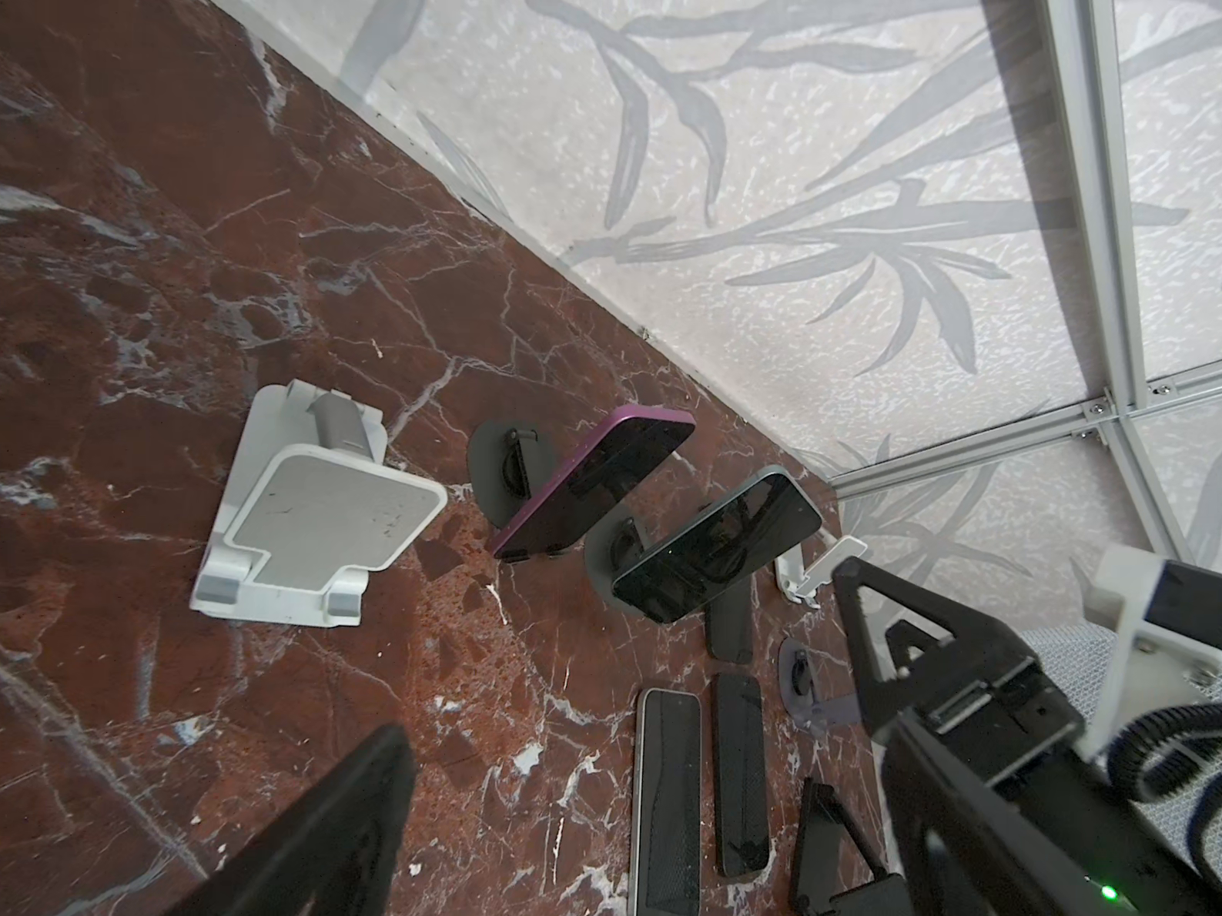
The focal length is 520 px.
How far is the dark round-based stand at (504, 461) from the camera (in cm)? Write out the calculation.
True size ≈ 6.4 cm
Opposite edges: (473, 496), (536, 428)
Size in pixels = √((536 − 473)² + (496 − 428)²) = 93 px
Distance from the camera = focal length × true size ÷ size in pixels = 520 × 6.4 ÷ 93 = 35.8 cm
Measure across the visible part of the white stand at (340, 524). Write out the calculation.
True size ≈ 9.2 cm
Opposite edges: (224, 488), (407, 545)
Size in pixels = √((407 − 224)² + (545 − 488)²) = 192 px
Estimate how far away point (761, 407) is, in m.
0.730
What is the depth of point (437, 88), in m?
0.385
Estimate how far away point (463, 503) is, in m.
0.340
